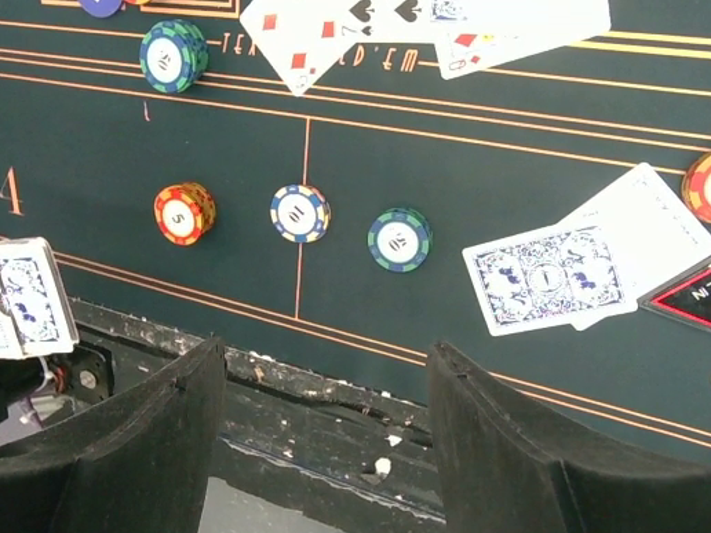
For this image, determine the depth of the spot at (0, 384).
=> 18.7in
What is the true 3D distance from the spot at (164, 489) to the spot at (65, 496)?
=> 1.5in
Estimate, in the real 3D scene, the distance from the spot at (502, 48) to the spot at (194, 6).
=> 7.9in
How long would a straight line from the spot at (157, 159) to the spot at (236, 440) be?
=> 10.2in
What's the depth of the spot at (502, 48) in this frame?
=> 11.9in
Is the spot at (236, 440) farther from the camera than the spot at (164, 489)?
=> yes
Which is more close to camera, the spot at (157, 159) or the spot at (65, 496)?
=> the spot at (65, 496)
Guess how far the spot at (194, 6) is from the lens.
=> 13.9in
